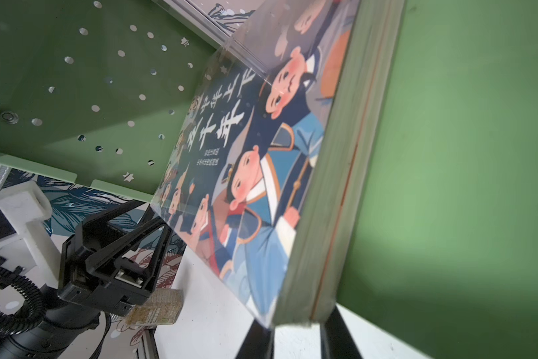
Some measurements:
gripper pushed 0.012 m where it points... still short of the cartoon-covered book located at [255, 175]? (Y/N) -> Y
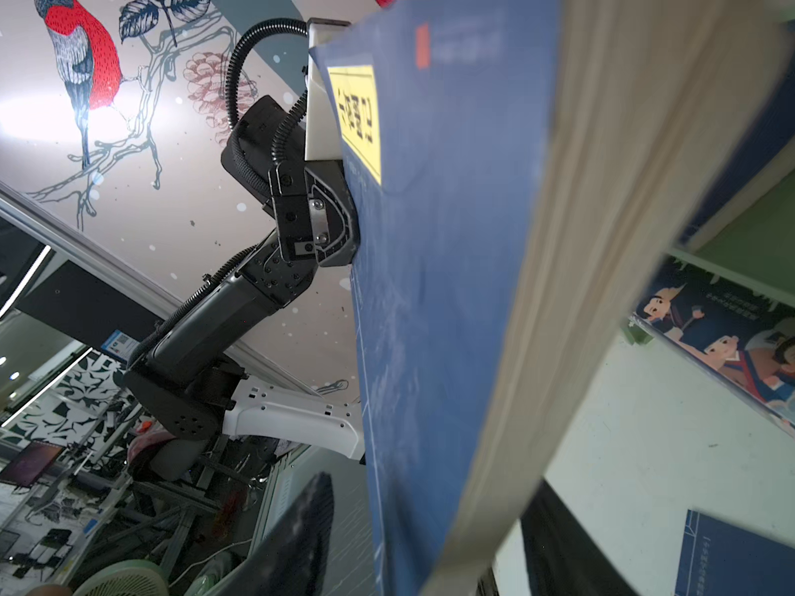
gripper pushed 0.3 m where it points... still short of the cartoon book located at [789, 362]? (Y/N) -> N
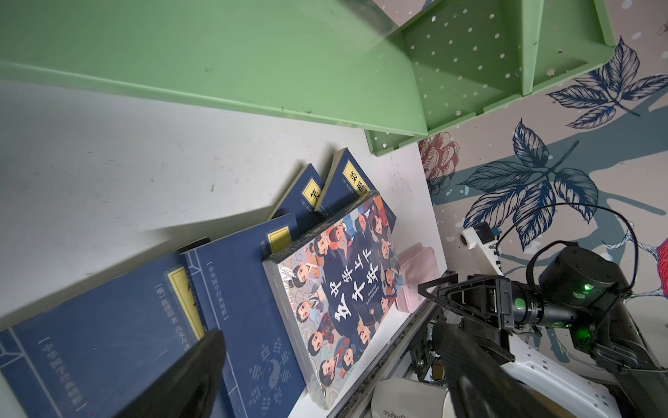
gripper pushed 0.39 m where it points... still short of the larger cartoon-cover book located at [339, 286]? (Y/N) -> N
